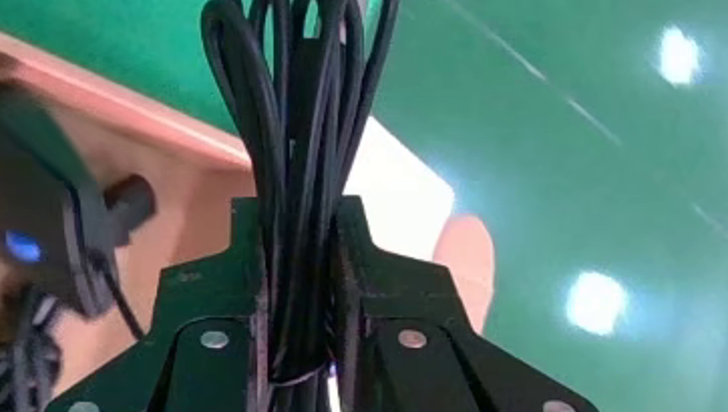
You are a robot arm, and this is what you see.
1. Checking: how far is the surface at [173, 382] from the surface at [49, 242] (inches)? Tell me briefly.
It comes to 7.4 in.
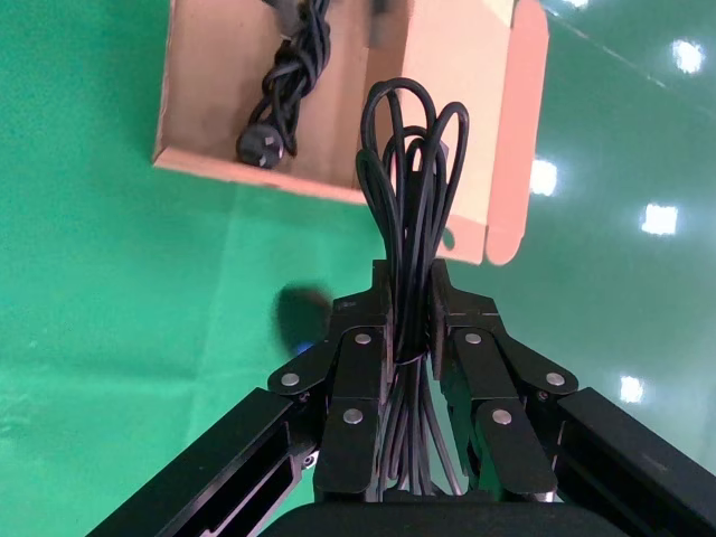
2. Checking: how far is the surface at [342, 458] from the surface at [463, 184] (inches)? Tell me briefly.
It comes to 18.5 in.
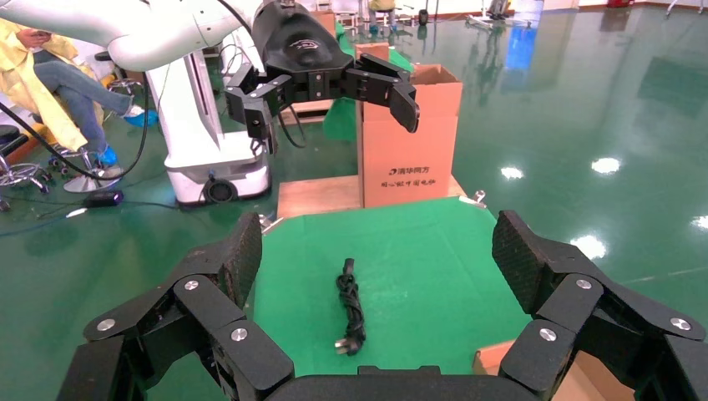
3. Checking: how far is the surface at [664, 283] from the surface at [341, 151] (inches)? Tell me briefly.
It comes to 77.3 in.
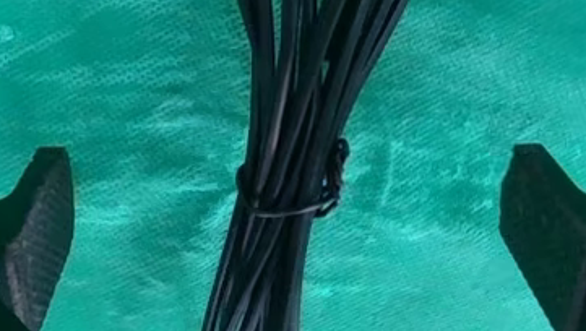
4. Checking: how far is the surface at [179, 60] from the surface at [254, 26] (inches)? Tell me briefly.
It comes to 0.8 in.
